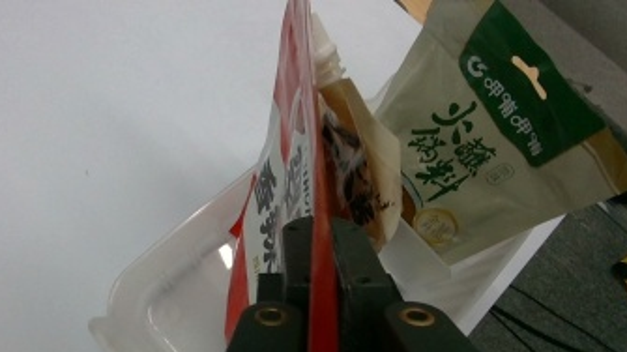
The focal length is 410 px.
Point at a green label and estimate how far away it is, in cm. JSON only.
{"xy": [547, 124], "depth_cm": 18.7}
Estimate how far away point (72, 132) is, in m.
0.306
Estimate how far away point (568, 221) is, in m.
1.138
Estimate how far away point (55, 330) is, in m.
0.259
